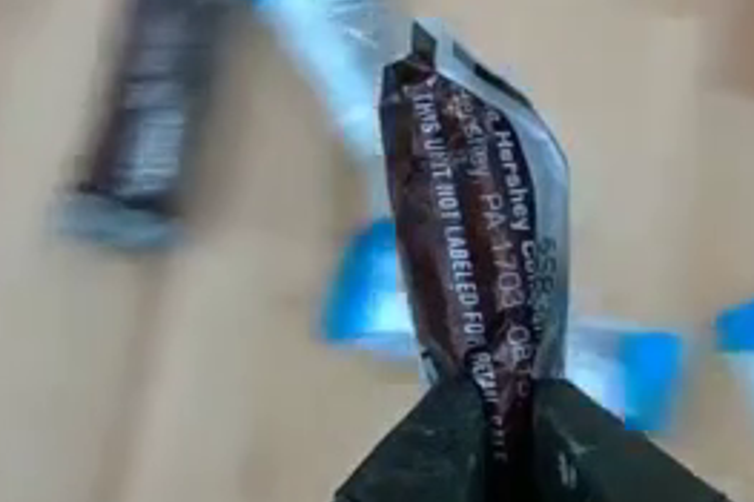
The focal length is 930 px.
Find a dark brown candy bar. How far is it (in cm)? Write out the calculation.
Location: (121, 213)
Opposite edges: (113, 78), (207, 102)
Size in the image = √((207 − 113)² + (102 − 78)²) = 97 px
True size ≈ 2.5 cm
Depth = focal length × true size ÷ size in the image = 930 × 2.5 ÷ 97 = 24.0 cm
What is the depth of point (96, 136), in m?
0.237
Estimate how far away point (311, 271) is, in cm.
24.8
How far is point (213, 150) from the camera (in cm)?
25.1
